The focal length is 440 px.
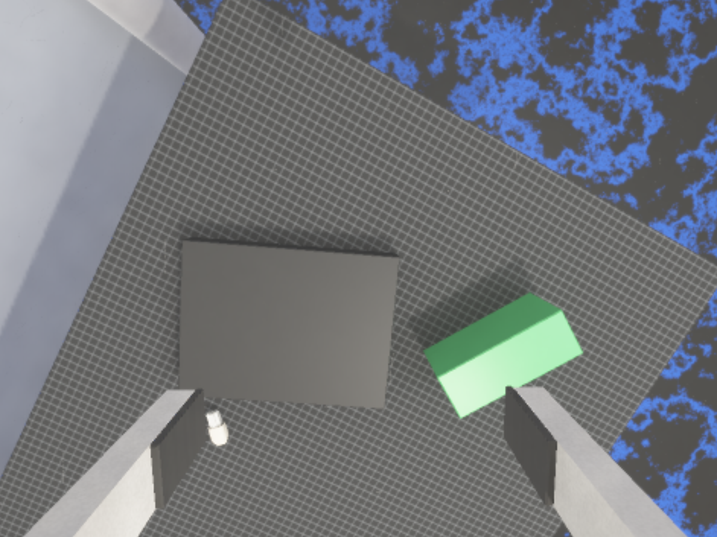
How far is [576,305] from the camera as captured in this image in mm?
478

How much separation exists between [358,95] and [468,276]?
0.218 metres

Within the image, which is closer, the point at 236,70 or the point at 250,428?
the point at 236,70

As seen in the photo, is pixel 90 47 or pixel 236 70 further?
pixel 90 47

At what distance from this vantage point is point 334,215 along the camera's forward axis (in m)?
0.451

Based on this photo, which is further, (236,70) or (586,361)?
(586,361)

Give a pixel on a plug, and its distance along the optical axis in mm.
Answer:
(216, 428), 471 mm

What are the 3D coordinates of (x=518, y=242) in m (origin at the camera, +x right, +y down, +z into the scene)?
(0.169, -0.028, 0.463)

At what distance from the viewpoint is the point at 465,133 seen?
0.441 meters

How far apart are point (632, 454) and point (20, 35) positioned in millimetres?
1765

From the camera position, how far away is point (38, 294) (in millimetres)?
986

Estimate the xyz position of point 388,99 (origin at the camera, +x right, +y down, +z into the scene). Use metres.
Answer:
(0.030, -0.169, 0.433)

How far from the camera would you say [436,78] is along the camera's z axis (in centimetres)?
115.1

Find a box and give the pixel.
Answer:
(286, 323)

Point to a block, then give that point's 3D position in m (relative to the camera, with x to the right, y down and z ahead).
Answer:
(501, 352), at (0.132, 0.077, 0.408)

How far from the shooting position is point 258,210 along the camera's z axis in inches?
17.59

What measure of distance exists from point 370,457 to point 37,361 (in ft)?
3.515

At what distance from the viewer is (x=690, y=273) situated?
1.563 feet

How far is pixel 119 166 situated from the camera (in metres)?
1.036

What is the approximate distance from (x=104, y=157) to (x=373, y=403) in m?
0.853
